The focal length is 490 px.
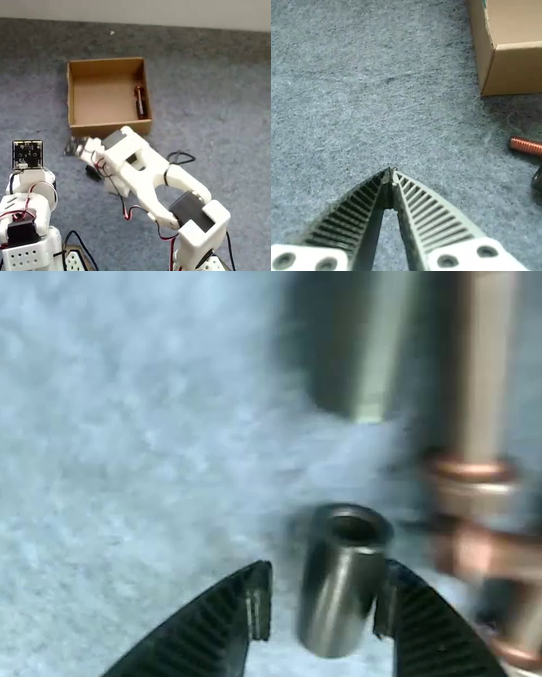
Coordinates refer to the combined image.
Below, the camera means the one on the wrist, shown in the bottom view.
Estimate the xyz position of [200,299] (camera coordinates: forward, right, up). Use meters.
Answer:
(0.099, -0.014, 0.034)

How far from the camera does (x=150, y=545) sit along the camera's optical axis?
0.130m

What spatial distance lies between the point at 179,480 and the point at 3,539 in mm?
54

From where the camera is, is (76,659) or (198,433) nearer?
(198,433)

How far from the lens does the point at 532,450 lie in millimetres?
102

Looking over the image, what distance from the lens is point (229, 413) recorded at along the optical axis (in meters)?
0.109

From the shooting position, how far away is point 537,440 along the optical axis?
0.101 meters

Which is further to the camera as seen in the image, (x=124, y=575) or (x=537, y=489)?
(x=124, y=575)

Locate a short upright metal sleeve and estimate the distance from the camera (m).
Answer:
[343,573], 0.107 m

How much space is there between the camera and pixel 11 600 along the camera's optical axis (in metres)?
0.148

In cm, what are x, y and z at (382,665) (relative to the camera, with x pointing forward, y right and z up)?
(13.8, 3.2, -5.5)

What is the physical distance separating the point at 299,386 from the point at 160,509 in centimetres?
4.7

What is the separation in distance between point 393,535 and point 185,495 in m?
0.050

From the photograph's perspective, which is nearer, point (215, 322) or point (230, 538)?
point (215, 322)

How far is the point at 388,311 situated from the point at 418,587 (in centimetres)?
6.0

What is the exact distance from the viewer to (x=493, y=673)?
84 millimetres

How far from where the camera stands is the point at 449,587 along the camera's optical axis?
122 millimetres

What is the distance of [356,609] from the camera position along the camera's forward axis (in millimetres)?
113
